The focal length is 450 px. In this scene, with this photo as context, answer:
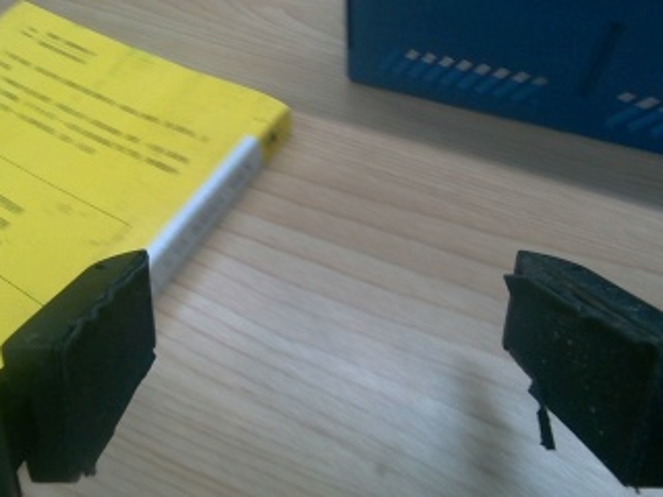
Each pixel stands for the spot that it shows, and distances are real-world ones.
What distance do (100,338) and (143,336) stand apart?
0.58 inches

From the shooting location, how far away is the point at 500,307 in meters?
0.131

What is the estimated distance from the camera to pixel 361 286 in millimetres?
137

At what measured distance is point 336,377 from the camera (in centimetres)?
12.1

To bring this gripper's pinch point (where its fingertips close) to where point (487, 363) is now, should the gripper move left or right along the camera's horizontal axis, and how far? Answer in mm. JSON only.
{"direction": "right", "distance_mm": 43}

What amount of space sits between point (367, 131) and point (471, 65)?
0.042 meters

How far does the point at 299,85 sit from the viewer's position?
0.192 m

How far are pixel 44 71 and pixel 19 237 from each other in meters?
0.083

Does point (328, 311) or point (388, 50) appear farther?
point (388, 50)

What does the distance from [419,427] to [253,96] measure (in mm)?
125

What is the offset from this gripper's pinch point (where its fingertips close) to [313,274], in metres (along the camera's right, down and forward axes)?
(-0.004, 0.002, 0.027)

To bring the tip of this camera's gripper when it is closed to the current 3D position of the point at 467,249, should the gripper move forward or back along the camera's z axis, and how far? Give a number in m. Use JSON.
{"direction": "forward", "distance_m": 0.029}

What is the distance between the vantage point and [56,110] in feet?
0.536

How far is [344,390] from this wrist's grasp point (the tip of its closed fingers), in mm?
32

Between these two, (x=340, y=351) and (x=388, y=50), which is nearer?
(x=340, y=351)

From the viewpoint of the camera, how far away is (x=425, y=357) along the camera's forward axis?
12.4cm

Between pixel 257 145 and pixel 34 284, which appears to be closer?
pixel 34 284

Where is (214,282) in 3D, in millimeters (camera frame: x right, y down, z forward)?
(-37, 11, 139)

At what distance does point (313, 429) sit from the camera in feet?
0.374

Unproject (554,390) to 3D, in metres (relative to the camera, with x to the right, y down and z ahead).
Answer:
(0.037, 0.024, 0.078)

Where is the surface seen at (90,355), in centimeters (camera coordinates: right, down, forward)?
(-3.6, 1.6, 6.4)

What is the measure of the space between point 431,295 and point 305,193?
0.056 m

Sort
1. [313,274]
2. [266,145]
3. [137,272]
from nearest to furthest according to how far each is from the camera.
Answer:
[137,272]
[313,274]
[266,145]

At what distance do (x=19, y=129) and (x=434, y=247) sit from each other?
0.156 meters

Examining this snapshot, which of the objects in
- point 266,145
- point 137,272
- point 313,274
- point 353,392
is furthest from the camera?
point 266,145

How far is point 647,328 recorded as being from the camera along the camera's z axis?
65 millimetres

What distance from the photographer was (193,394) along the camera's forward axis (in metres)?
0.120
